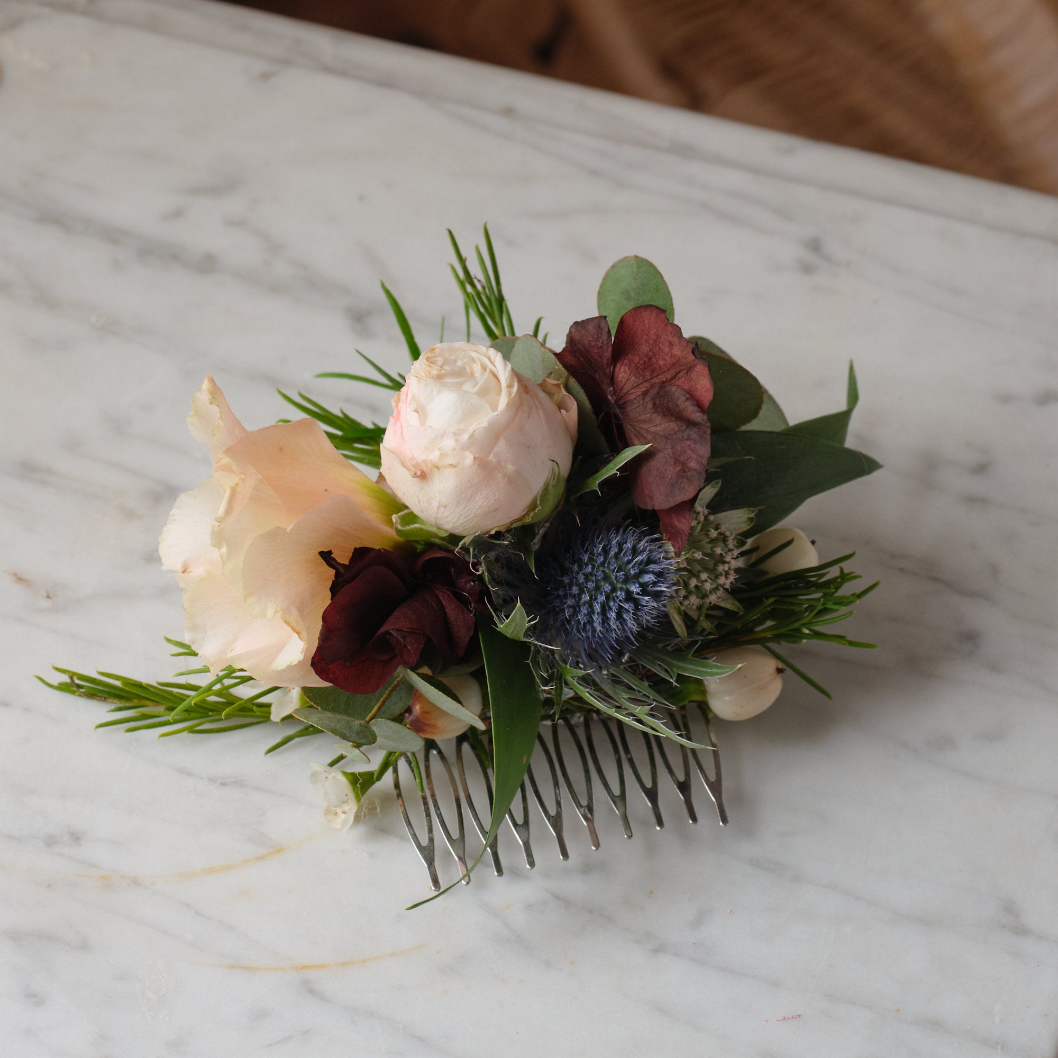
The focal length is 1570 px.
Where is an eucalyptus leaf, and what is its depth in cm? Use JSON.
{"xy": [507, 726], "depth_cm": 27.9}
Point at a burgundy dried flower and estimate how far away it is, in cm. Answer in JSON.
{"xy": [647, 406], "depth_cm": 26.8}
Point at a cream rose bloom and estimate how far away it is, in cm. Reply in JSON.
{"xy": [266, 540], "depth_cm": 25.4}
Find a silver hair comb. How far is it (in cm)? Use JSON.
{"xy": [554, 764], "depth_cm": 33.8}
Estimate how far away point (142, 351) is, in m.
0.39
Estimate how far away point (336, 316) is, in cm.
39.2
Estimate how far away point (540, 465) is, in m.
0.25
